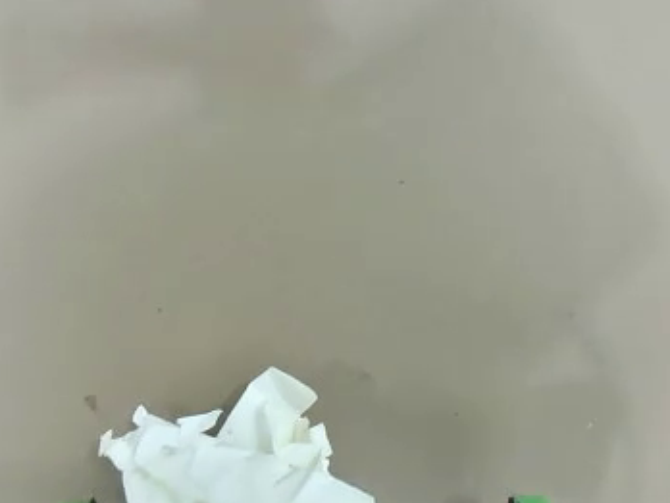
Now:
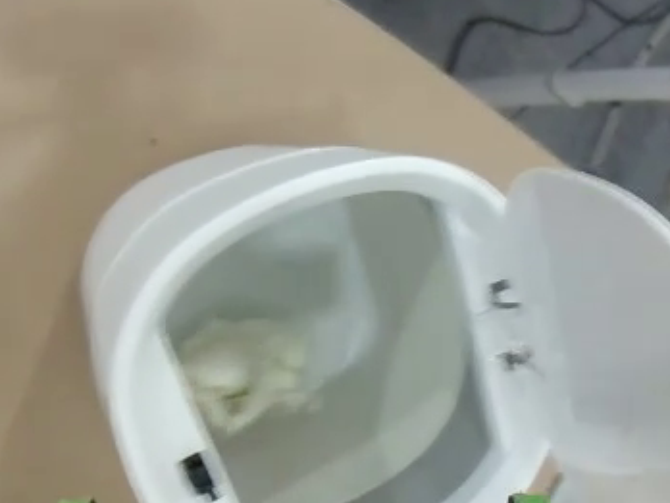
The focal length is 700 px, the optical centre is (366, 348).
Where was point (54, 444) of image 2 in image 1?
out of view
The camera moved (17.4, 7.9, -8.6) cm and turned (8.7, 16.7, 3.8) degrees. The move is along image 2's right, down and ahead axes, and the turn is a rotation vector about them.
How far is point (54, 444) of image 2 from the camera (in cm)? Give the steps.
Match in image 1: out of view, so can't triangulate
Depth by eye ≈ 28.6 cm
